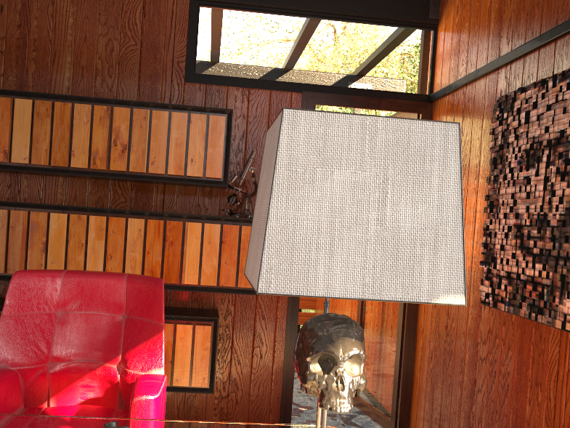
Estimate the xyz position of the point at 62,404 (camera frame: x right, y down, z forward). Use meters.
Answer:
(-0.84, 0.72, 2.41)

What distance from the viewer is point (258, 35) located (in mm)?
3597

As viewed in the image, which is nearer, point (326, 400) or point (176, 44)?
point (326, 400)

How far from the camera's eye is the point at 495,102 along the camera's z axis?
287 cm

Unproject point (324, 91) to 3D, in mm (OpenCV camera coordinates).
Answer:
(223, -685, 3626)

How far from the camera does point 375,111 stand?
11859mm

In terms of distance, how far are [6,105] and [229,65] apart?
118cm

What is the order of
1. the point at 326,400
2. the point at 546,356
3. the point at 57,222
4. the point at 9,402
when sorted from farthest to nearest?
the point at 57,222
the point at 546,356
the point at 9,402
the point at 326,400

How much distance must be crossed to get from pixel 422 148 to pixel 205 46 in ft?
9.15

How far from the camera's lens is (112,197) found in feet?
11.4

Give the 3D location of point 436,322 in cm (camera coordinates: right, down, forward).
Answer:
(79, 57, 336)

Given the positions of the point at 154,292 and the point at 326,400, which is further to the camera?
the point at 154,292

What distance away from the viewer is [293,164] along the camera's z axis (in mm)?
948

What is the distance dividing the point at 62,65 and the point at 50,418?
2.29 metres

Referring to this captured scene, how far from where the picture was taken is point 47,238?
3.15 m

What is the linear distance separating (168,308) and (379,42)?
1.89 meters

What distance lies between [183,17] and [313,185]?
9.31 ft

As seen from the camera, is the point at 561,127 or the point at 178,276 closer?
the point at 561,127

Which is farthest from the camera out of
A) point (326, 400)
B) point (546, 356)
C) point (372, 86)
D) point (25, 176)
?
point (372, 86)

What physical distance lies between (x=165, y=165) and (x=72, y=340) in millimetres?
1095

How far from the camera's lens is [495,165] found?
8.79 ft

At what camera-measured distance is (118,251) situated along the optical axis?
10.4 ft

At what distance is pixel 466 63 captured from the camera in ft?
10.6
